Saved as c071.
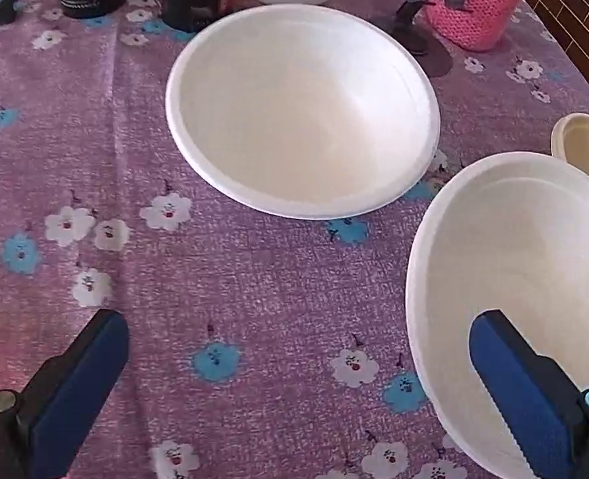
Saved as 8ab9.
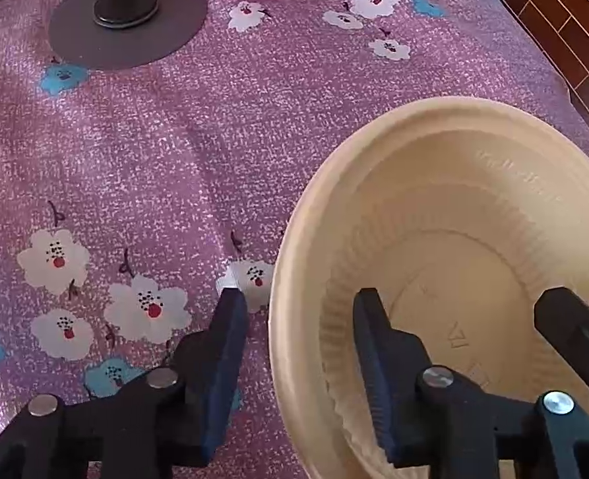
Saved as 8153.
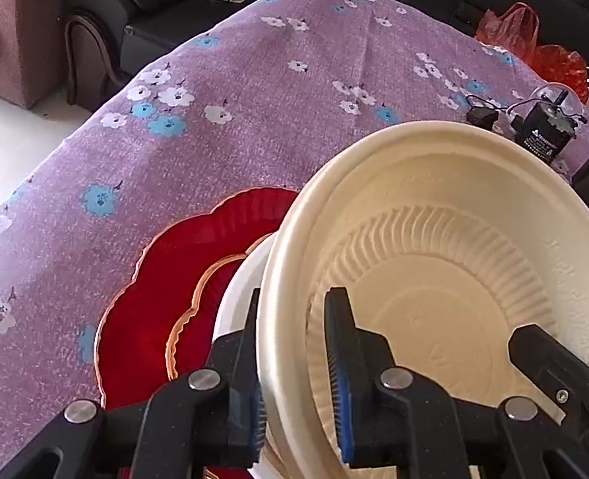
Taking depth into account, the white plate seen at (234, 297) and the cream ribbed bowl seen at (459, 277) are 9.1 cm apart.
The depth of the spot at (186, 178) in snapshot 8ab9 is 14.1 cm.
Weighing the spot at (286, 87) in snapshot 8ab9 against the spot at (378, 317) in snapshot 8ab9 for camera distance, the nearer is the spot at (378, 317) in snapshot 8ab9.
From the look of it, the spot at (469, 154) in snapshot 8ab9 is 12.8 cm from the camera.
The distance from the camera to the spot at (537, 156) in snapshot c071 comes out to 17.1 cm.
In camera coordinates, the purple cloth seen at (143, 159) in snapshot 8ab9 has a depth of 14.0 cm.
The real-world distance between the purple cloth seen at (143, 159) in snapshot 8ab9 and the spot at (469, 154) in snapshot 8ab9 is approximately 11.7 cm.
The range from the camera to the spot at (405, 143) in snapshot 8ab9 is 11.3 cm.
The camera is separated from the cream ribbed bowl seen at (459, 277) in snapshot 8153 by 15.8 cm.
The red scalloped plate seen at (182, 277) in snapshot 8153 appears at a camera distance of 18.0 cm.
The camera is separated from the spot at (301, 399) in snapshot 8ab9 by 8.1 cm.
